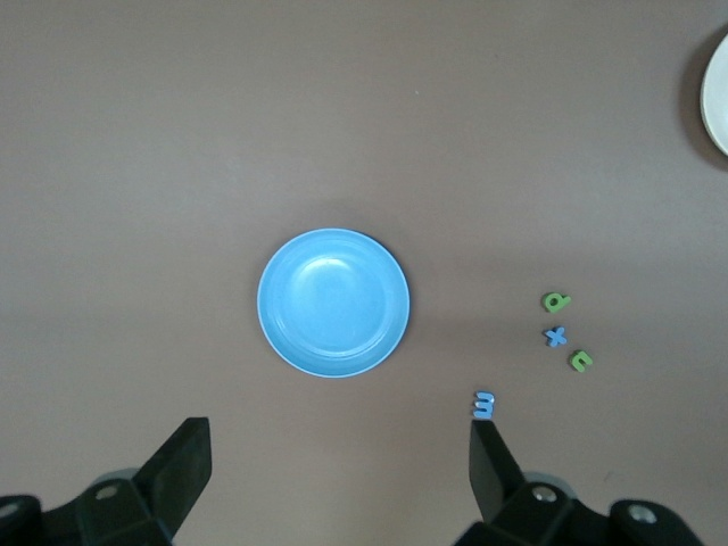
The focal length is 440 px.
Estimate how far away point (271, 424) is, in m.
0.630
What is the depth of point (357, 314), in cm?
60.0
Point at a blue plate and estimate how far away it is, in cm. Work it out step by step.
Location: (334, 302)
Edges: (256, 303), (410, 303)
Size in pixels = 410 − 256 = 154 px
Real size ≈ 20.2 cm
Distance from the camera = focal length × real size ÷ size in pixels = 440 × 20.2 ÷ 154 = 57.7 cm
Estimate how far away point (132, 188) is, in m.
0.590
